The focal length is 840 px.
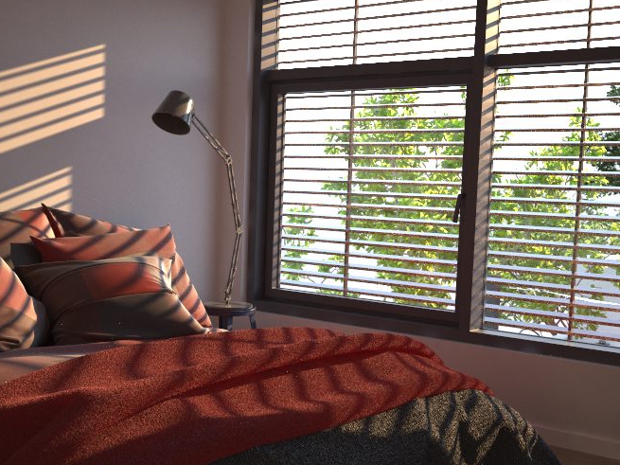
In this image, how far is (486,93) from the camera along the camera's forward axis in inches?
164

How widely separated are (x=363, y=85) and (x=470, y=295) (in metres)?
1.34

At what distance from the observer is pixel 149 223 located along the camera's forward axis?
477 centimetres

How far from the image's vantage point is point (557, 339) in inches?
159

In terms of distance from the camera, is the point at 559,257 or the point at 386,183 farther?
the point at 386,183

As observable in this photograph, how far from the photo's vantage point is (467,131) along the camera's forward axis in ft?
14.0

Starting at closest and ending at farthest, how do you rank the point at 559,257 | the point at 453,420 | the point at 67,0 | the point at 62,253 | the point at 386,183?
the point at 453,420 → the point at 62,253 → the point at 559,257 → the point at 67,0 → the point at 386,183

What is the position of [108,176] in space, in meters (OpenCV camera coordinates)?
(-1.07, -0.29, 4.54)

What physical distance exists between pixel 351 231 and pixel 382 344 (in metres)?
1.78

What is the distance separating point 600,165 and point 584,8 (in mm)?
741

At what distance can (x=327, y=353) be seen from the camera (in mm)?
2810

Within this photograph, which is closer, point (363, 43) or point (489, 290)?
point (489, 290)

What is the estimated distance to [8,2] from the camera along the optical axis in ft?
13.3

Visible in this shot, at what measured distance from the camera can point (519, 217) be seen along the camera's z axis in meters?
4.15

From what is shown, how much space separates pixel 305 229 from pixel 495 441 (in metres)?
2.26

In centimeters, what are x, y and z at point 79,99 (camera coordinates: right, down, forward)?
(-117, -67, 437)

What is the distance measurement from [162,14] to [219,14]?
1.47 feet

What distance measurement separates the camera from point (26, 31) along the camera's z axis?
13.5ft

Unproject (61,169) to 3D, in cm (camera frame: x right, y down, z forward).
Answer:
(-125, -32, 431)

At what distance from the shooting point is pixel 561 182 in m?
4.01

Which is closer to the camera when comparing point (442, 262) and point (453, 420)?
point (453, 420)

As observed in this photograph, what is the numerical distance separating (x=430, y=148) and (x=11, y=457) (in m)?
2.98

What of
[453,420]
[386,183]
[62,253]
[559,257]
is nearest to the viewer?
[453,420]
